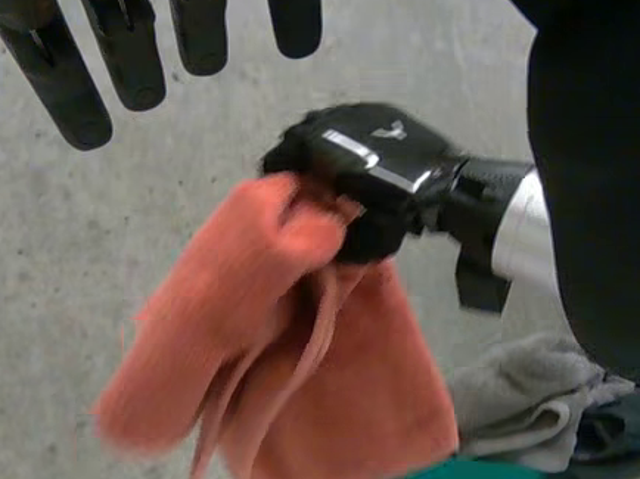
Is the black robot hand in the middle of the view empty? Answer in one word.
No
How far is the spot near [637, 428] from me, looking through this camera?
It's 589 mm away.
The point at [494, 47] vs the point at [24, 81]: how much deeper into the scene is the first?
Looks like 838 mm.
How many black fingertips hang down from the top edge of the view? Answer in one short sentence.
There are four black fingertips.
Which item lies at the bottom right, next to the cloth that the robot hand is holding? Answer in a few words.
A crumpled grey cloth.
